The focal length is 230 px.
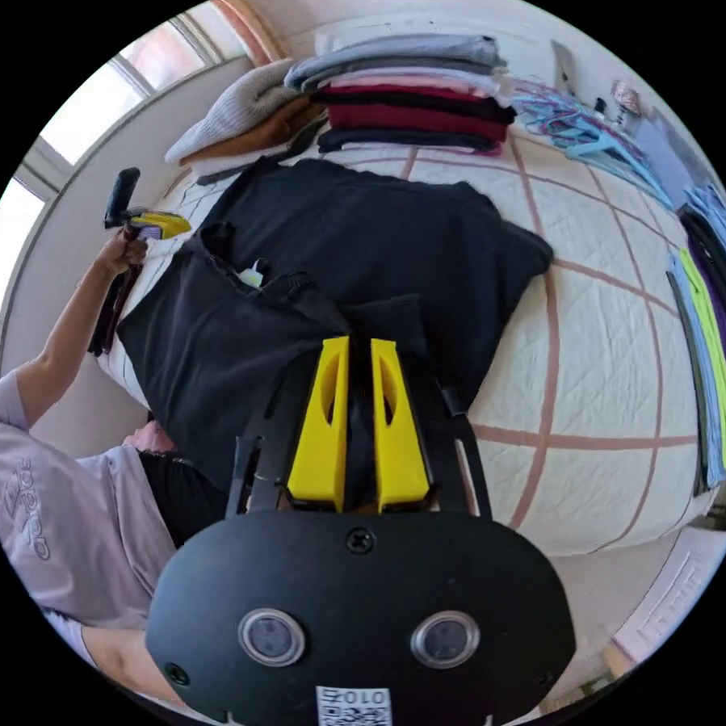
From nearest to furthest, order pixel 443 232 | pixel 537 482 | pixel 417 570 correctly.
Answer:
1. pixel 417 570
2. pixel 537 482
3. pixel 443 232

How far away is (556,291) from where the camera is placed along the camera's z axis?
19.5 centimetres

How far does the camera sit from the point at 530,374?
18.6 centimetres

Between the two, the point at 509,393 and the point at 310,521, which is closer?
the point at 310,521

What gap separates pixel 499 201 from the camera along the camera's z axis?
0.795ft

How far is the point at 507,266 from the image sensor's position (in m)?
0.191

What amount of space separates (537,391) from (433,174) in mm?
350

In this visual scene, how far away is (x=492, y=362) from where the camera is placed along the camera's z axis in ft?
0.651

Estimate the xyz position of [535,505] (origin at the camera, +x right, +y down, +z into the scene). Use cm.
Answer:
(17.4, 14.2, 15.8)

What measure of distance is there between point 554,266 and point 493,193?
0.485ft

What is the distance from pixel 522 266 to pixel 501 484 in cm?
21.9

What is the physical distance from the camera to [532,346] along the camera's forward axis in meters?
0.191

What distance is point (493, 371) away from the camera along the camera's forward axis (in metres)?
0.197

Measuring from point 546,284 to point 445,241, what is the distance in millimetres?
129

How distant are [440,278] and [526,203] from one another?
0.225 m

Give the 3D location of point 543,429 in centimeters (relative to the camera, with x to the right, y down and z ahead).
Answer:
(17.4, 6.2, 17.1)

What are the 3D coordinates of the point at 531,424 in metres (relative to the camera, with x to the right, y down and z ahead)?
(0.162, 0.057, 0.175)

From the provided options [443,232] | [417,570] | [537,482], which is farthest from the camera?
[443,232]

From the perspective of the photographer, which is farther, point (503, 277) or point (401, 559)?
point (503, 277)

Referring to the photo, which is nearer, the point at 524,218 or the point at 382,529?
the point at 382,529

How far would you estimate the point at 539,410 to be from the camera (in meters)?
0.176

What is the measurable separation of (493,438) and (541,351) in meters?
0.101

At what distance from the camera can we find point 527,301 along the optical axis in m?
0.202
